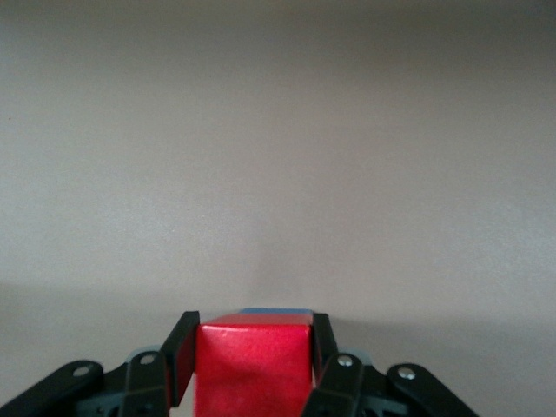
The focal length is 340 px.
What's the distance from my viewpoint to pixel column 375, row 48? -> Somewhere near 26.8 cm.
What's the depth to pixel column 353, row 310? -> Close to 23.4 cm.
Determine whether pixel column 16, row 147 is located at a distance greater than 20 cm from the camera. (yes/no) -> yes
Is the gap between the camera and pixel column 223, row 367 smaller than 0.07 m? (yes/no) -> no
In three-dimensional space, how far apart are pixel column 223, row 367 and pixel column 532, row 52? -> approx 30.9 cm
